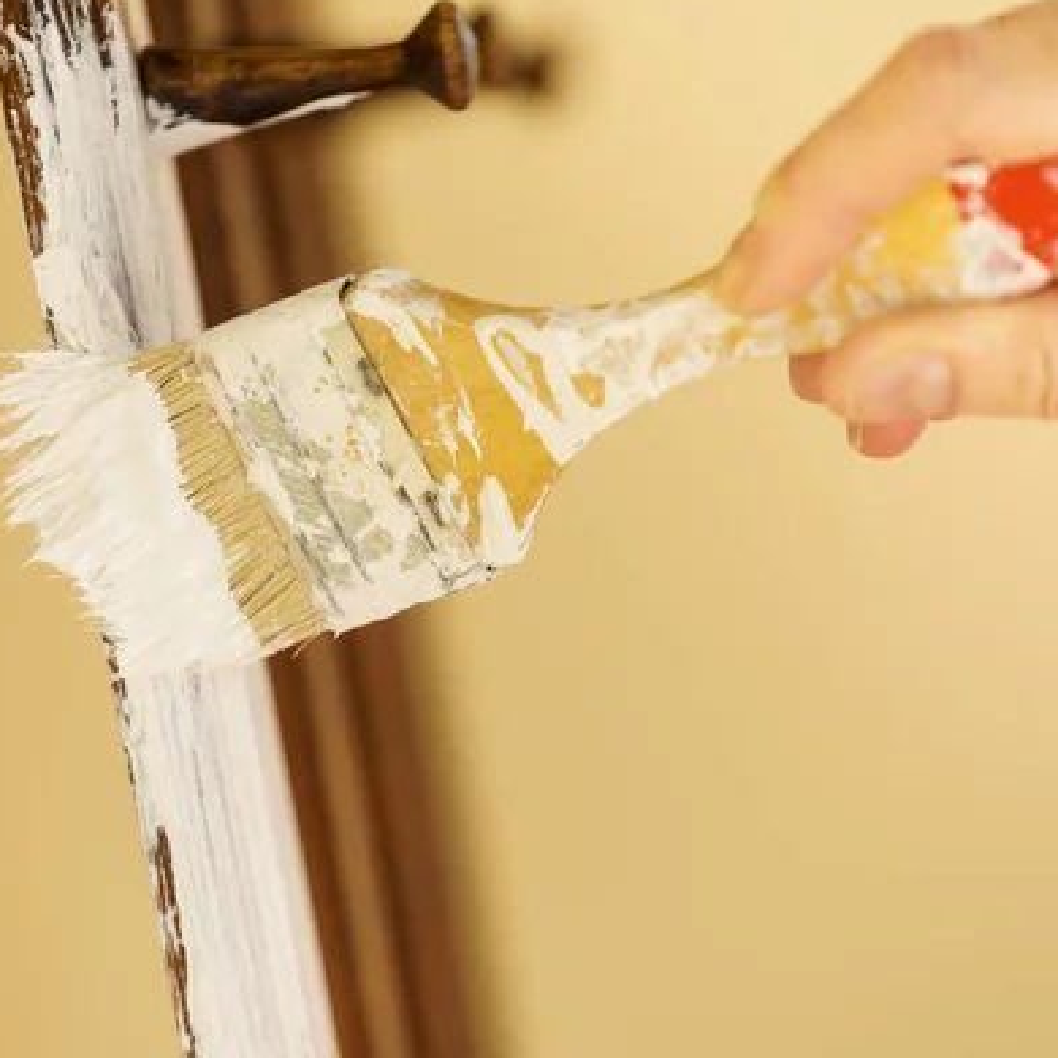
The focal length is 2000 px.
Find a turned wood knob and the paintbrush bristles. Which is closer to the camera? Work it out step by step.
Turned wood knob: pixel (313, 71), depth ≈ 38.9 cm
Paintbrush bristles: pixel (147, 508), depth ≈ 31.4 cm
Depths: 31.4 < 38.9
Answer: paintbrush bristles
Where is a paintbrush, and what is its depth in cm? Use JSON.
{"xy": [435, 421], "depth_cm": 31.1}
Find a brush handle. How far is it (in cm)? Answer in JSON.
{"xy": [679, 332], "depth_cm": 30.9}
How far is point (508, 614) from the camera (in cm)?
42.5
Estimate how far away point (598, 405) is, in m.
0.315
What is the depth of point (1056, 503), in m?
0.380
